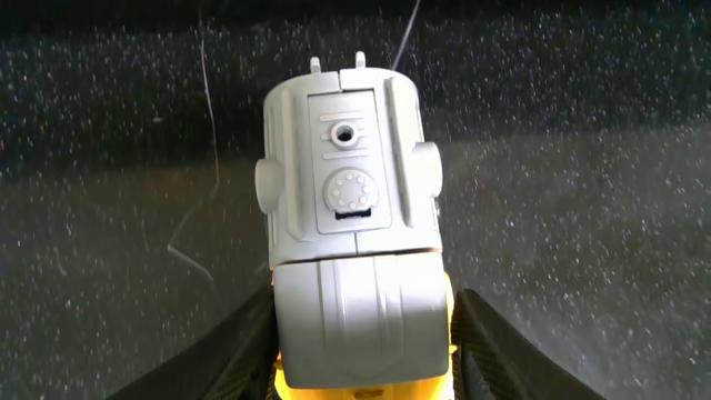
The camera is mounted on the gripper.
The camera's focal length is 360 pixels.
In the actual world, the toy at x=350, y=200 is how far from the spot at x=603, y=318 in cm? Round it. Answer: About 14 cm
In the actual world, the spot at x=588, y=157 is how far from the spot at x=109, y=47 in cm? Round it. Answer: About 24 cm
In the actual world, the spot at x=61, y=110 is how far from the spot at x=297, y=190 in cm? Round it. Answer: About 15 cm
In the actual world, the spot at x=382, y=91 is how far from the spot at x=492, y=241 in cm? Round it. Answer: About 10 cm
